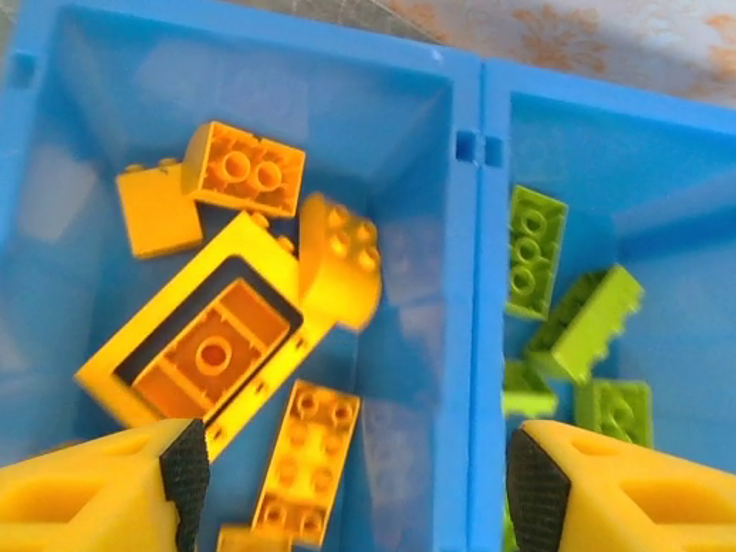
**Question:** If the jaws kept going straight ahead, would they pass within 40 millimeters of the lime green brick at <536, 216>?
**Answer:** nope

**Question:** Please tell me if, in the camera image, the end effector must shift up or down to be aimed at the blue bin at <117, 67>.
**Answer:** up

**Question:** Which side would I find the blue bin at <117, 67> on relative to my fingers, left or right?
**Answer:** left

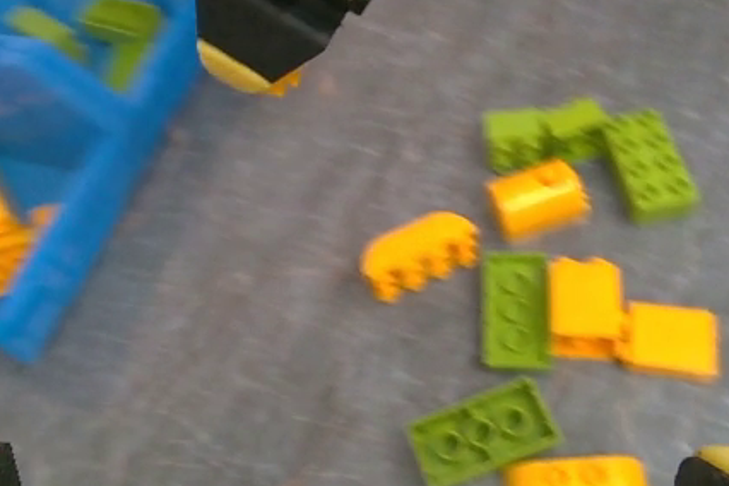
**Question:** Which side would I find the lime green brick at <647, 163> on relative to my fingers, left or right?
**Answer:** right

